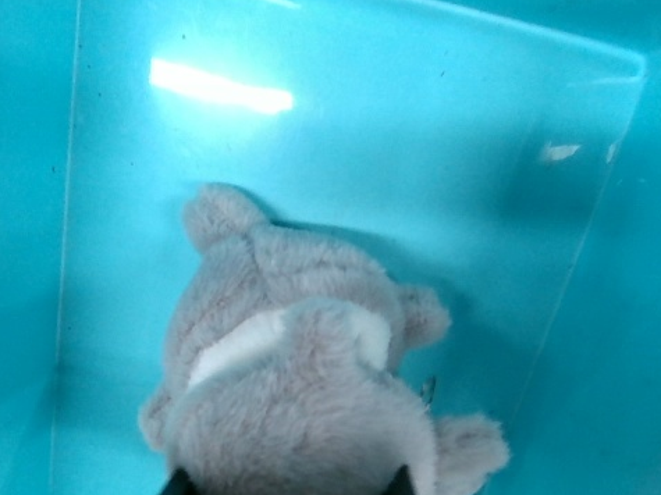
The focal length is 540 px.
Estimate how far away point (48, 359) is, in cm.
24.5
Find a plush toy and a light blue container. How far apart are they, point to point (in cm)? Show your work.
Plush toy: at (288, 417), depth: about 13.4 cm
Light blue container: at (536, 138), depth: about 21.5 cm
Gap across the image: about 13.3 cm
Depth gap = 21.5 - 13.4 = 8.1 cm
Total distance = sqrt(gap across the image^2 + depth gap^2) = sqrt(13.3^2 + 8.1^2) = 15.6 cm
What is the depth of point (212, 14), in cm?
20.4
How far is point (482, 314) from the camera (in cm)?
24.1
